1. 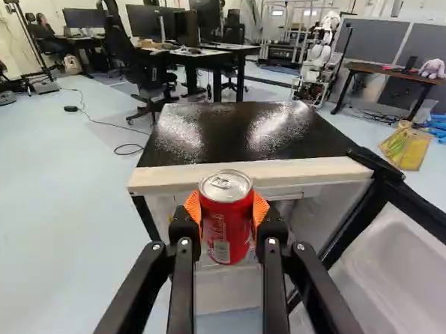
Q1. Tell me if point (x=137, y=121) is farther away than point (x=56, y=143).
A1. yes

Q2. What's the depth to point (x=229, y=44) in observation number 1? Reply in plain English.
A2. It's 7.7 feet away.

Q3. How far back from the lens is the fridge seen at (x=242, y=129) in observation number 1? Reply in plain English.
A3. 1.5 feet.

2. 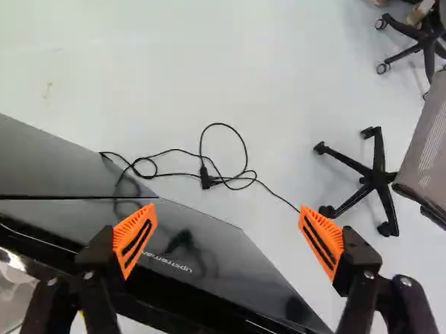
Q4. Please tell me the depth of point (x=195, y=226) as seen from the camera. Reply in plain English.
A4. 1.7 feet, roughly.

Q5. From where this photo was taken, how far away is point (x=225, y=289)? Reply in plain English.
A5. The depth is 0.7 feet.

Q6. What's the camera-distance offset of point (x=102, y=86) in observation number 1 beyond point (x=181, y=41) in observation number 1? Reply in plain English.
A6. It's 4.9 feet farther away.

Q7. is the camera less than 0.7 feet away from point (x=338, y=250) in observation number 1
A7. no

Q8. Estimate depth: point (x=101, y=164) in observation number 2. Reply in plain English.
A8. I'd say 2.5 feet.

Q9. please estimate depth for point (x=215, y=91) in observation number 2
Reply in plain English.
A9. Maybe 3.6 feet.

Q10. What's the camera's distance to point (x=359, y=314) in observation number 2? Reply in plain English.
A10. Approximately 0.3 feet.

